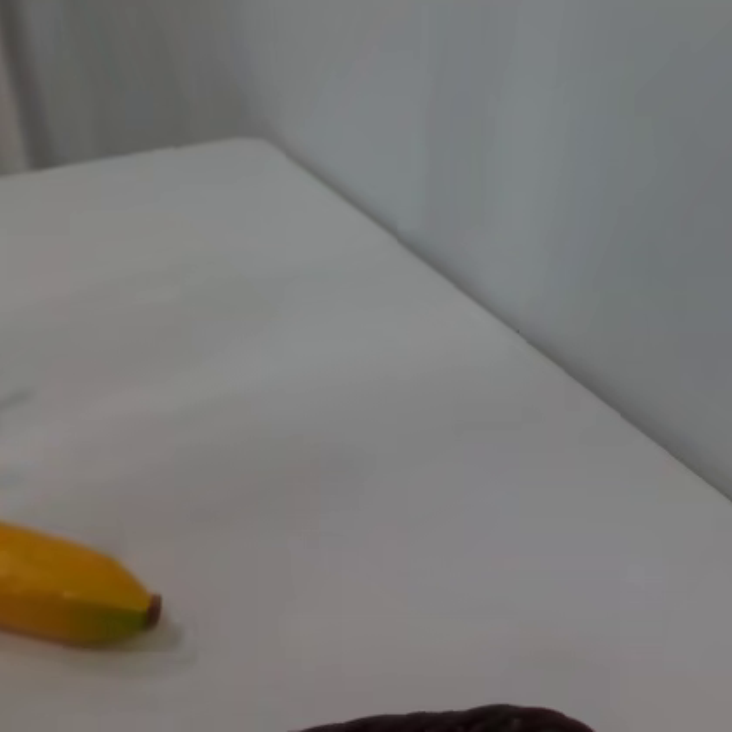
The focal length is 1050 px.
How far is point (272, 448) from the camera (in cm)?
55.1
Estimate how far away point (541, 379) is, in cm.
62.6
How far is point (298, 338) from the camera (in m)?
0.644
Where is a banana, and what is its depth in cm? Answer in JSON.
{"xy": [39, 584], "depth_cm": 40.6}
